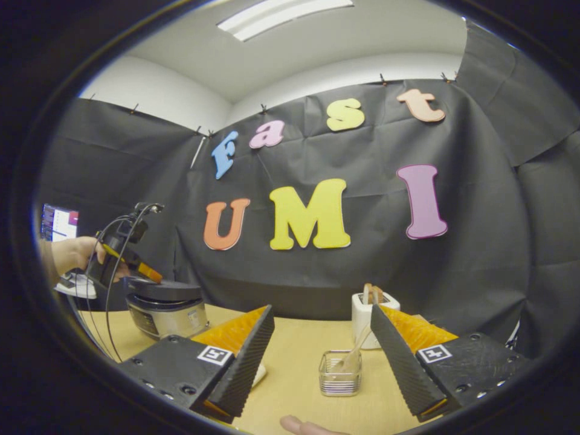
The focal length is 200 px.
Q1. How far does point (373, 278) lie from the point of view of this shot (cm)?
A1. About 60.3 centimetres.

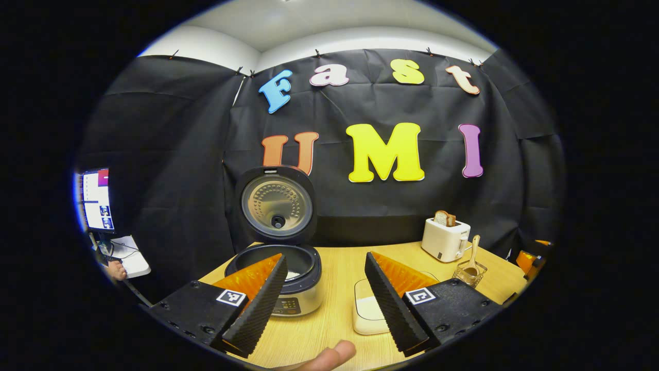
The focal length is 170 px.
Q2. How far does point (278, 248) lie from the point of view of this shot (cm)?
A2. About 40.4 centimetres.

